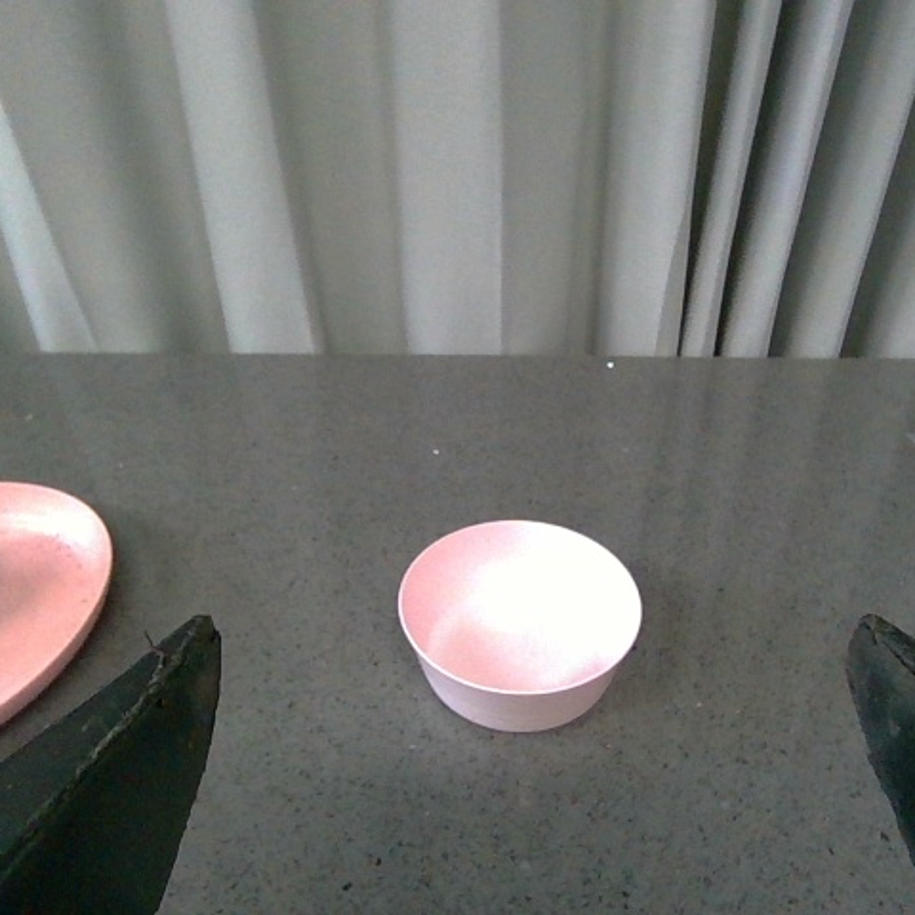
- How much jaw opening does the bowl require?
- 11.9 centimetres
- How far does the camera sit from the plate?
- 43.7 centimetres
